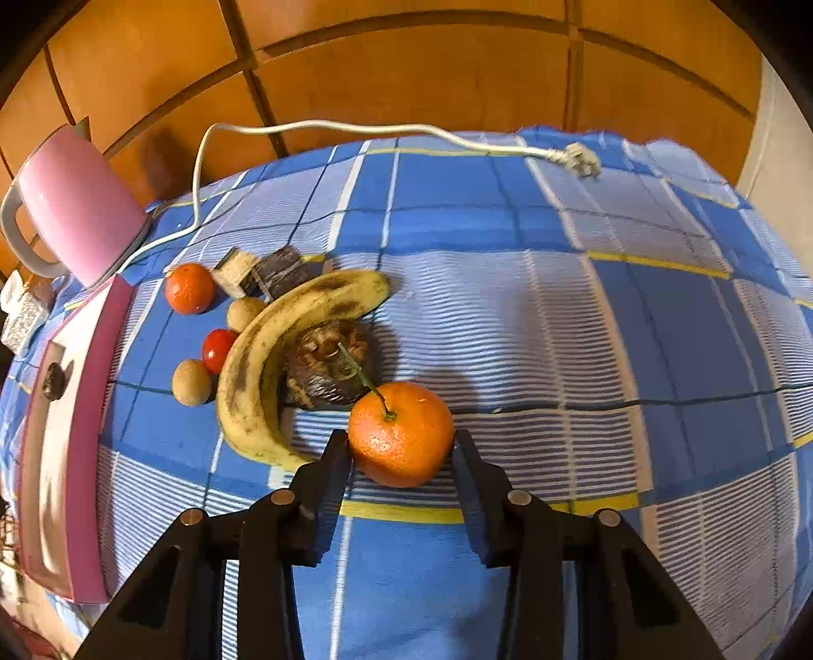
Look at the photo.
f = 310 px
If the arm on the image's left takes whichever of the two is further left, which does it take, the banana or the small tan fruit near (190, 379)?
=> the small tan fruit
If this photo were converted to a disparity image with closer points shown lighter, which would be darker, the banana or the orange near (402, 452)?
=> the banana
Suppose the banana leans over sideways onto the small tan fruit near (190, 379). Which side of the banana should be propped, right or left, camera's view?
=> left
Someone ordered these by distance from the lens, farthest first: the orange near (402, 452), then the banana. Is that wrong or correct?
=> wrong
